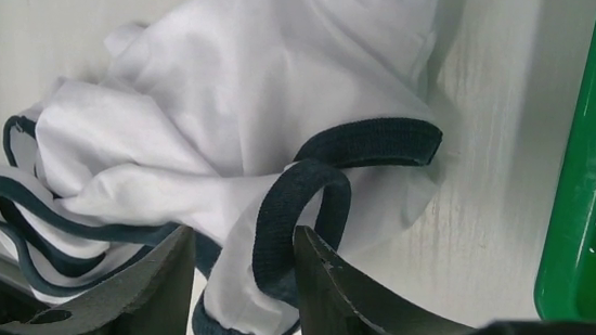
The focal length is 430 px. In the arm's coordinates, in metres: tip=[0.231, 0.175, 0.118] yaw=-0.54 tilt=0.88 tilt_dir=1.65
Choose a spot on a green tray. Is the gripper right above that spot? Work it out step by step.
Green tray: at (569, 281)
Going straight down, the gripper lands at: (254, 228)
Error right in the picture ≈ 0.096 m
Error up in the picture ≈ -0.010 m
Picture right, in the arm's axes = (cos(yaw), sin(yaw)) = (cos(-0.54), sin(-0.54)) = (0.858, -0.514)
Picture up, in the arm's axes = (-sin(yaw), cos(yaw)) = (0.514, 0.858)
Move = error right · picture right + error up · picture up = 0.096 · (0.858, -0.514) + (-0.010) · (0.514, 0.858) = (0.077, -0.058) m
Goal = tip + move = (0.231, 0.175) + (0.077, -0.058) = (0.308, 0.117) m
Length of the move = √(0.077² + (-0.058)²) = 0.096 m
Lined up (within 0.02 m)? 0.096 ≥ 0.02, so no
